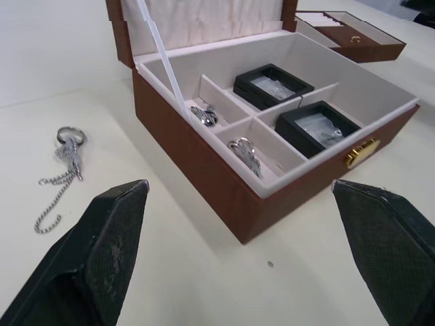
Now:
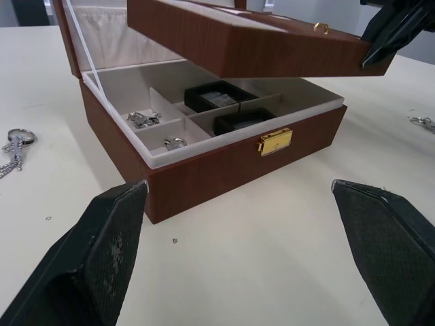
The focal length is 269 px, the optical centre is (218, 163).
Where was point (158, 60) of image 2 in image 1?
[208, 42]
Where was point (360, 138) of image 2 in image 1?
[417, 134]
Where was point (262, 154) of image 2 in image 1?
[349, 166]
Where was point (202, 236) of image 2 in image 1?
[296, 258]
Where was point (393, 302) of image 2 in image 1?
on the gripper
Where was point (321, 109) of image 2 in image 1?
[400, 111]
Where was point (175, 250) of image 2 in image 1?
[275, 276]
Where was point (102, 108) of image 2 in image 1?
[173, 111]
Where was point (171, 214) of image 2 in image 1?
[260, 233]
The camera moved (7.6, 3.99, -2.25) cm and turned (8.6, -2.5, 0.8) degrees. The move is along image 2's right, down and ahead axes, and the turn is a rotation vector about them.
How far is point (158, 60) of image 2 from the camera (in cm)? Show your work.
In image 1: (208, 42)
Lens distortion: small
Without the rotation = (208, 42) rotated by (-8.6, 2.5, -0.8) degrees = (219, 88)
Shift in x = 219 − 158 = 61 px
Pixels from centre = 219 − 218 = 1 px
Depth = (focal length × move right − pixels from centre × move ahead) ÷ shift = (269 × 7.6 − 1 × (-2.25)) ÷ 61 = (2044.4 − (-2.25)) ÷ 61 = 2046.65 ÷ 61 = 33.6 cm
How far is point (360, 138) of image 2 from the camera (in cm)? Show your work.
In image 1: (417, 134)
Lens distortion: small
Without the rotation = (417, 134) rotated by (-8.6, 2.5, -0.8) degrees = (434, 171)
Shift in x = 434 − 360 = 74 px
Pixels from centre = 434 − 218 = 216 px
Depth = (focal length × move right − pixels from centre × move ahead) ÷ shift = (269 × 7.6 − 216 × (-2.25)) ÷ 74 = (2044.4 − (-486)) ÷ 74 = 2530.4 ÷ 74 = 34.2 cm
